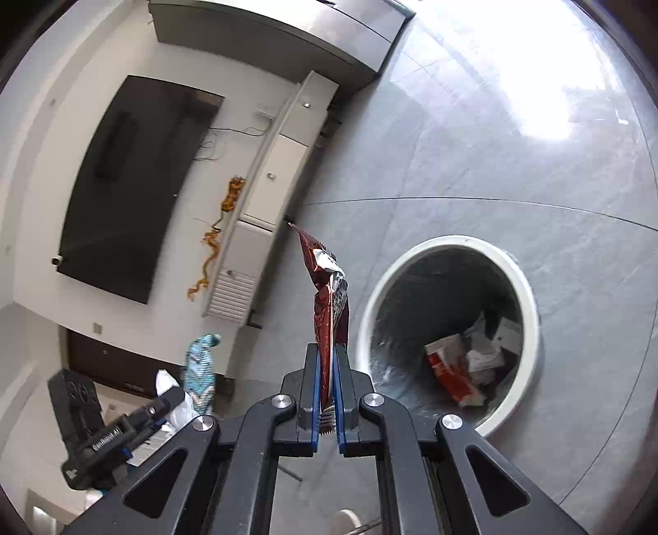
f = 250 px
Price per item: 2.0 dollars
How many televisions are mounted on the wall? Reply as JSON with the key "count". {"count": 1}
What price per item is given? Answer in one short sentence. The price per item is 2.0 dollars.
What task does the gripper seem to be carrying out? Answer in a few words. Throwing a wrapper in the bin
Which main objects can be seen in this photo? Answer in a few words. Gripper, wrapper, bin with rubbish, TV, white cabinet, patterned cloth
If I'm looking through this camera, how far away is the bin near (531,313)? ~17.2 centimeters
